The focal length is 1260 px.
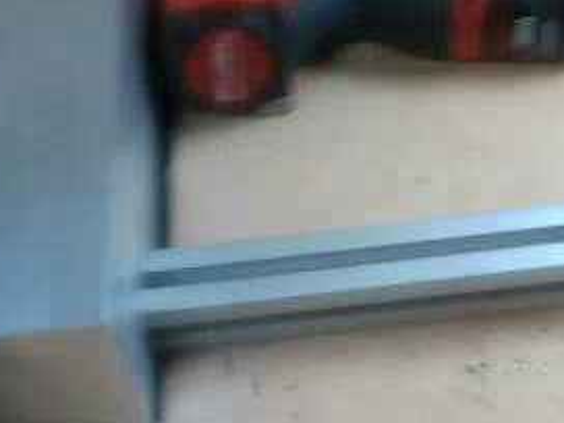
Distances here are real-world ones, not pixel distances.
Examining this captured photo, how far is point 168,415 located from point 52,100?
128 mm

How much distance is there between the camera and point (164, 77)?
0.584 meters

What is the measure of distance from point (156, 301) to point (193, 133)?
116 millimetres

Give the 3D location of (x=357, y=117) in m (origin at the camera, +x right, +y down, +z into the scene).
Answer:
(0.034, -0.043, 0.572)

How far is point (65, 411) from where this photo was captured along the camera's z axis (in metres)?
0.467

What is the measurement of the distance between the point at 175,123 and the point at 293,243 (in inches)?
4.46

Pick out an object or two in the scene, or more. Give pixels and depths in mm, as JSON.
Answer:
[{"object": "red-black drill", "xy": [365, 1], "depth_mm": 572}]

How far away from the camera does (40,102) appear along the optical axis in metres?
0.492

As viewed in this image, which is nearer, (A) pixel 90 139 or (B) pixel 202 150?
(A) pixel 90 139

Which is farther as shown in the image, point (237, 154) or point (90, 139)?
point (237, 154)

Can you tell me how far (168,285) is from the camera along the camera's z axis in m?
0.494

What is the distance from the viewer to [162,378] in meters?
0.502

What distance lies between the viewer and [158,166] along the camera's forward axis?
0.546m

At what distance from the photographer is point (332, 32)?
578mm

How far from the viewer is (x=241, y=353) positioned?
50.5 centimetres

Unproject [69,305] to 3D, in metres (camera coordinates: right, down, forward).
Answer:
(-0.071, 0.032, 0.431)

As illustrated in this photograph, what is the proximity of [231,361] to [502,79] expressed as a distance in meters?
0.185
